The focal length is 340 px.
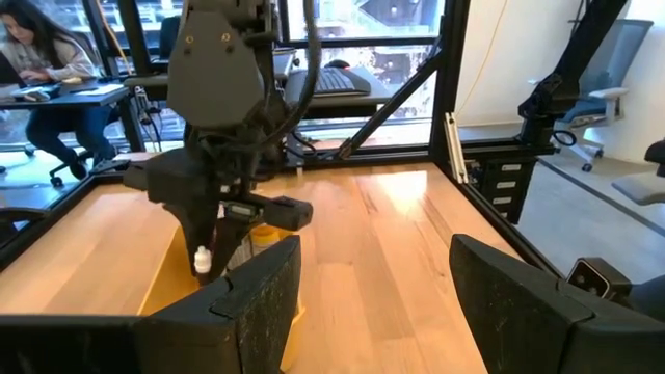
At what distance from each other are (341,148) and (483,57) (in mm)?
2827

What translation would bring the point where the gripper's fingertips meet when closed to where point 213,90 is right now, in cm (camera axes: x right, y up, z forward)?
(-9.9, 9.1, 13.3)

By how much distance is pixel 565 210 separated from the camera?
7.261 feet

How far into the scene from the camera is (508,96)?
10.499 ft

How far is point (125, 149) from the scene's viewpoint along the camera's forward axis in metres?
2.538

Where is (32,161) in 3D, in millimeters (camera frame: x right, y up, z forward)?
(-2610, 247, 2858)

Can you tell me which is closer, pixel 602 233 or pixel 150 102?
pixel 150 102

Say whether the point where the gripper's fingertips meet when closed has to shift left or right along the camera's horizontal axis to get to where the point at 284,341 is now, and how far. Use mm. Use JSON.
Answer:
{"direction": "left", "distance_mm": 24}

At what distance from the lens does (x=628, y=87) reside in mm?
2739

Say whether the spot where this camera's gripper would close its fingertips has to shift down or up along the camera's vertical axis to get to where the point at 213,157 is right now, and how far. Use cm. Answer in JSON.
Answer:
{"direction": "up", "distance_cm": 4.6}

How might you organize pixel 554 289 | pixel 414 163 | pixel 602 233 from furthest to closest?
1. pixel 602 233
2. pixel 414 163
3. pixel 554 289

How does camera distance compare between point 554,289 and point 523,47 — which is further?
point 523,47

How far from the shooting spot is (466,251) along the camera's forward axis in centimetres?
8.7

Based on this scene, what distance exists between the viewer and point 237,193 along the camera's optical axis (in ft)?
0.980

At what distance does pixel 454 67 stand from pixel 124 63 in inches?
118.55

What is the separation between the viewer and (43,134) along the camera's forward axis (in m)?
2.241

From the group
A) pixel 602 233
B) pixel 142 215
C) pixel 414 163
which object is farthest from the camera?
pixel 602 233

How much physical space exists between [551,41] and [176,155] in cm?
367.3

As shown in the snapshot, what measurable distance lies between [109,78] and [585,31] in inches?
95.02

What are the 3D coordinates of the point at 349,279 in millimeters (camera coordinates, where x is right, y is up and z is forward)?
(19, -118, 442)

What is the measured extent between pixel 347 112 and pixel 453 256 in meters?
1.013

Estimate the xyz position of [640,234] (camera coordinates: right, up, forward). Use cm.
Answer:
(179.3, -25.9, 195.0)

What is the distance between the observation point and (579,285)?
0.382 metres

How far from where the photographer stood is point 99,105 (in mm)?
1580

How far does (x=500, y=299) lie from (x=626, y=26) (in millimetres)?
3590

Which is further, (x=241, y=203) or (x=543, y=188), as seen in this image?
(x=543, y=188)

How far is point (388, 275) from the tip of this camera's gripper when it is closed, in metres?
0.356
